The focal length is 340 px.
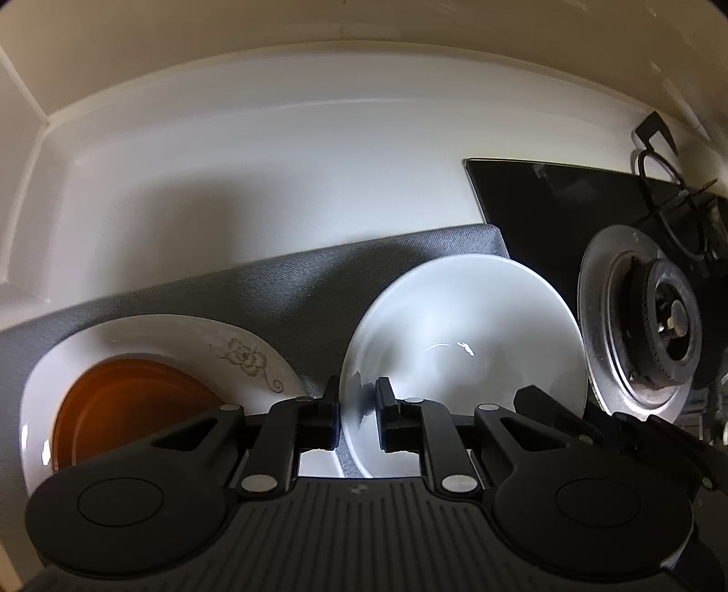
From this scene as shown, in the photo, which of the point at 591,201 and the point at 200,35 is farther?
the point at 591,201

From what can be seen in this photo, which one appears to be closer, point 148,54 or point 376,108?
point 148,54

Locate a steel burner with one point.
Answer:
[660,318]

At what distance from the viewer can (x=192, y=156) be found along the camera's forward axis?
222 millimetres

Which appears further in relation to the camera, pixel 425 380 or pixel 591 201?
pixel 591 201

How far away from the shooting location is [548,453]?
64 mm

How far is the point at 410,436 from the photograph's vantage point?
0.101 metres

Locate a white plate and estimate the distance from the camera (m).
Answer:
(246,355), 0.158 m

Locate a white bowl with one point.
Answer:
(464, 346)

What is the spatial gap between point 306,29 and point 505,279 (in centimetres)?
22.1

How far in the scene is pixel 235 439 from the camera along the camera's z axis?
0.082 metres

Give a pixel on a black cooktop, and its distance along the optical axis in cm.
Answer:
(546, 205), 25.2 cm

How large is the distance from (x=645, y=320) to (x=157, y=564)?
30.9cm

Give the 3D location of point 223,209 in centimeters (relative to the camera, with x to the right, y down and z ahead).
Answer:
(-9.3, -6.6, 21.4)

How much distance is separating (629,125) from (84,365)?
0.601 meters

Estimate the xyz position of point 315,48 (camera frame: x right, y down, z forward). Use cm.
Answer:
(-3.4, -19.4, 20.4)

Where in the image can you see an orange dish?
[132,401]

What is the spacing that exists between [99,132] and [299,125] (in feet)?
0.577

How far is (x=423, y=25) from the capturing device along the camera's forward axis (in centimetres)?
19.9

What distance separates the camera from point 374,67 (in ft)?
0.742

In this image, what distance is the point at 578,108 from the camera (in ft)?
0.928

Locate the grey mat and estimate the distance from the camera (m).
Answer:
(296, 291), 0.198 m

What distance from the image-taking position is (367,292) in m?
0.204
